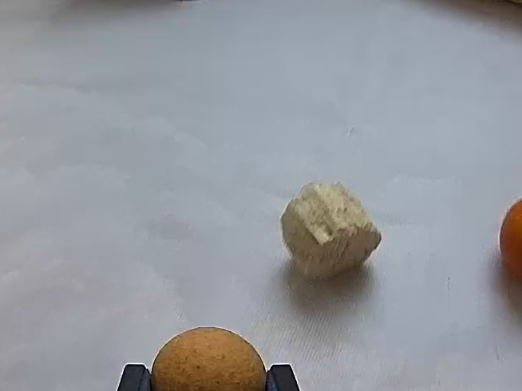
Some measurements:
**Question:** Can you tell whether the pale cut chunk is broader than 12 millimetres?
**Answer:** yes

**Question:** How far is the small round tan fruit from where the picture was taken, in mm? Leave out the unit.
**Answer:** 110

